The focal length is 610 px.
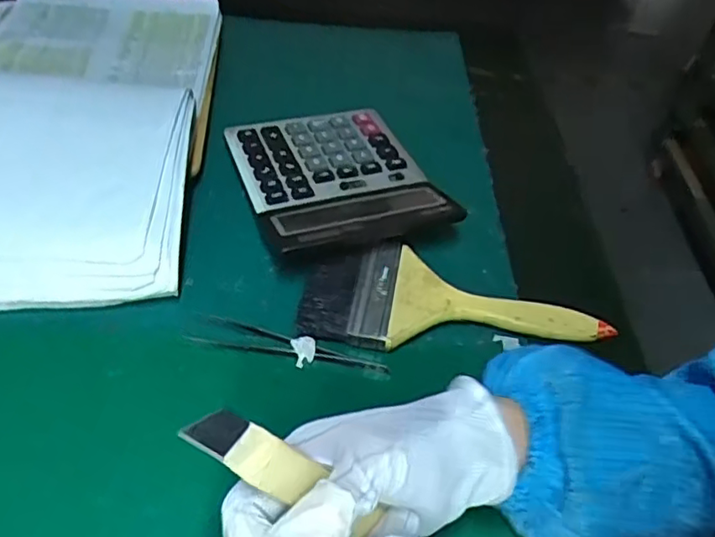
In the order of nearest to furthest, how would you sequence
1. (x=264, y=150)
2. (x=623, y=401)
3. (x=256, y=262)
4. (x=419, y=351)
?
(x=623, y=401), (x=419, y=351), (x=256, y=262), (x=264, y=150)

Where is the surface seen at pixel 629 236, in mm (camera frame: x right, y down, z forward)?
(612, -73, 1376)

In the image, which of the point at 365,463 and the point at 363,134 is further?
the point at 363,134

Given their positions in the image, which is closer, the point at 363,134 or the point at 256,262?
the point at 256,262

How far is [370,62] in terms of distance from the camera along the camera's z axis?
78.6 cm

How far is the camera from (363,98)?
85.0 cm

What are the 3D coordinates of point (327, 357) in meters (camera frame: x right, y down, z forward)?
(-0.019, 0.057, 0.394)

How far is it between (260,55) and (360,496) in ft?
2.411

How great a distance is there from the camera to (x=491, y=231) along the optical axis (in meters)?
0.493

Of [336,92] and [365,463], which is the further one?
[336,92]

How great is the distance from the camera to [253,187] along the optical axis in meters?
0.491

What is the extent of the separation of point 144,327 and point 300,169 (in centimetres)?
18.3

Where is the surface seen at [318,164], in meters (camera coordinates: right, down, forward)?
(-0.033, -0.087, 0.513)

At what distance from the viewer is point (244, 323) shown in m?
0.407

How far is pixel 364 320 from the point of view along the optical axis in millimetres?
400

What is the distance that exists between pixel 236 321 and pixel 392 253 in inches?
4.95

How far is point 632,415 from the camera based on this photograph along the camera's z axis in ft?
1.055

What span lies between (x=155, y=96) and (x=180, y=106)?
2.2cm

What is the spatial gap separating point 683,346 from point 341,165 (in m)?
1.222

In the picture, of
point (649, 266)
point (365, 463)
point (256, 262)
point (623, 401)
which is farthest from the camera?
point (649, 266)

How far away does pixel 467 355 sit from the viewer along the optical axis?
40.2cm

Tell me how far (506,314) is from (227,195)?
23.8 cm

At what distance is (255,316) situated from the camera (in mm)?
411
